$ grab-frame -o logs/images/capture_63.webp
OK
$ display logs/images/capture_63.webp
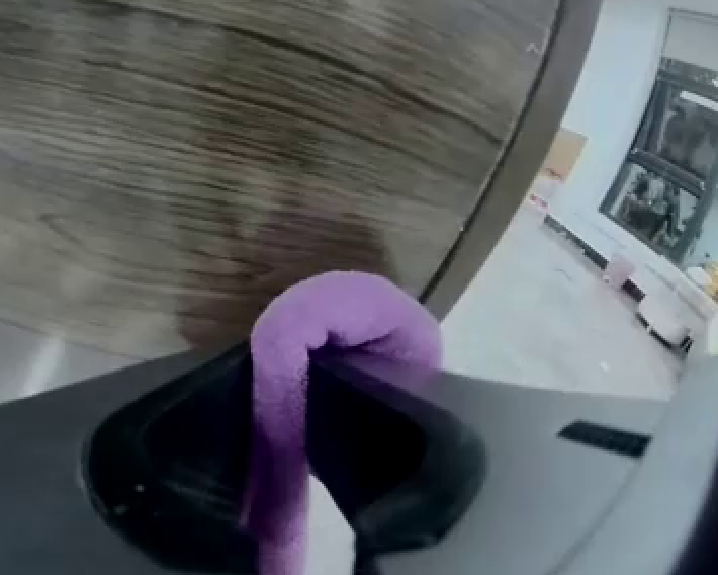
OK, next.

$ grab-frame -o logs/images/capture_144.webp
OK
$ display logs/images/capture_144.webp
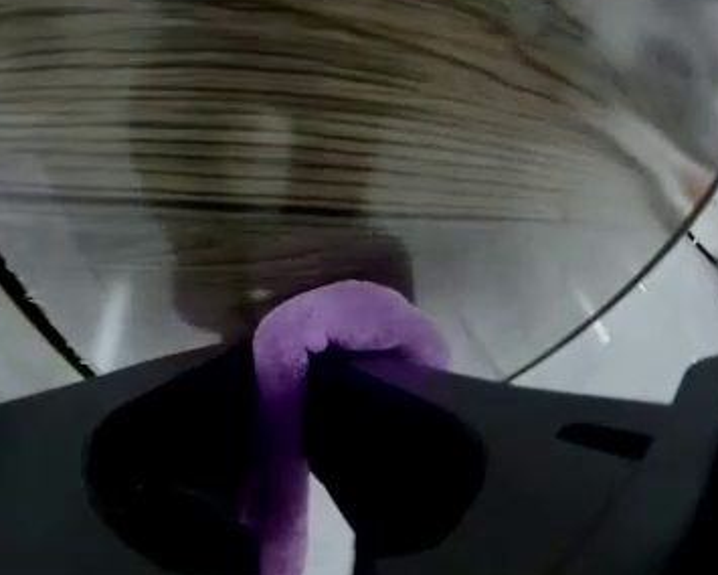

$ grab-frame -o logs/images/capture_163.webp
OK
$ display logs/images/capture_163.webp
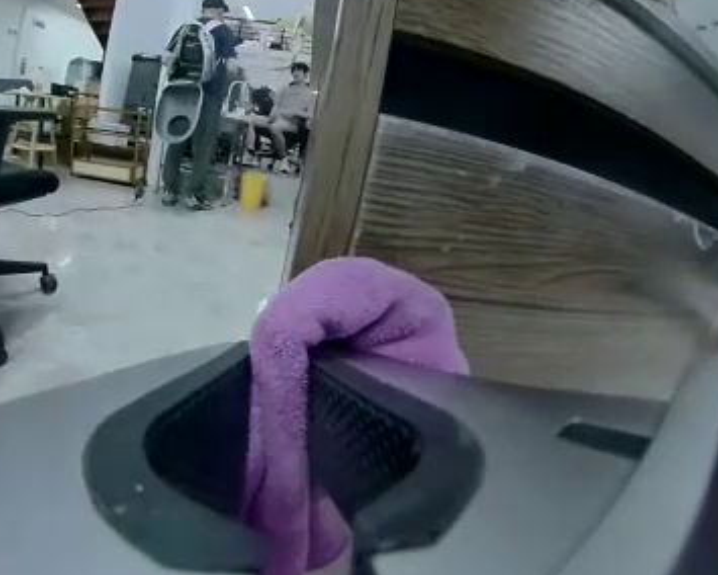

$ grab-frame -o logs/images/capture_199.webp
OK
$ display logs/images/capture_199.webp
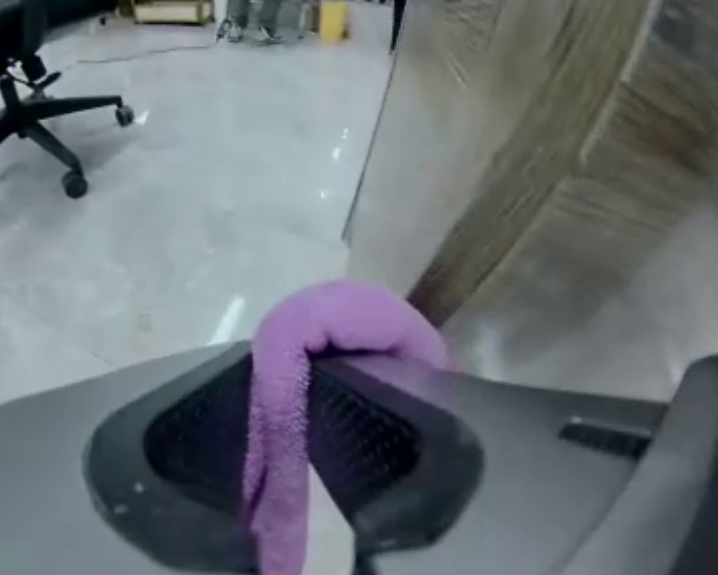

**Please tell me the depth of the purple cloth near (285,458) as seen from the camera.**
10.8 centimeters

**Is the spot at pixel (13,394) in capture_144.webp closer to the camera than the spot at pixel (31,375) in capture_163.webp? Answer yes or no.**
Yes

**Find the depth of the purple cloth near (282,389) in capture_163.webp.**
9.8 centimeters

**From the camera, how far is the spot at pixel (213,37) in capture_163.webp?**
143.1 centimeters

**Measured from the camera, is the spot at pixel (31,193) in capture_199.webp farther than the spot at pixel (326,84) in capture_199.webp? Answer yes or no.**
No

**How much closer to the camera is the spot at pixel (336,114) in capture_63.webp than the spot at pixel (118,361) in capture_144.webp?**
4.5 centimeters

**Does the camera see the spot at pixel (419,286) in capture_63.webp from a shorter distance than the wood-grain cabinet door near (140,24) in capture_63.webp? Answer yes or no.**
No

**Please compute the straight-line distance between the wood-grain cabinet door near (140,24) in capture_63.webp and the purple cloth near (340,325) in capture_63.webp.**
9.7 centimeters

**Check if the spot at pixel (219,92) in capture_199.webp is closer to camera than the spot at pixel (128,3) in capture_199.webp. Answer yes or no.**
Yes

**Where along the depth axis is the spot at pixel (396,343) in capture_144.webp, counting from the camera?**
10.2 centimeters

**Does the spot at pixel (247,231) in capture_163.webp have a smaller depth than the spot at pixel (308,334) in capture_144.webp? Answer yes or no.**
No

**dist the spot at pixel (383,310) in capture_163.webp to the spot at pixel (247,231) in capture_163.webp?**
190.2 centimeters

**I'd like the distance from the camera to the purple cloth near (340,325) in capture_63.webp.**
9.7 centimeters

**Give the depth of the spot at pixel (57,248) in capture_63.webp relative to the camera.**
6.8 centimeters

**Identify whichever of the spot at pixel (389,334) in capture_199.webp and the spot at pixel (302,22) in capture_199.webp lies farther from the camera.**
The spot at pixel (302,22) in capture_199.webp

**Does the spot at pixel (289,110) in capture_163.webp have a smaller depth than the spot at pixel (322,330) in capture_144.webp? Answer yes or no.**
No

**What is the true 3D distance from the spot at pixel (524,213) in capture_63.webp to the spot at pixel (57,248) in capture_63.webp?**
344.2 centimeters

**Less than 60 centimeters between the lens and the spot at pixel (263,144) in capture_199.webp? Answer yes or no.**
No

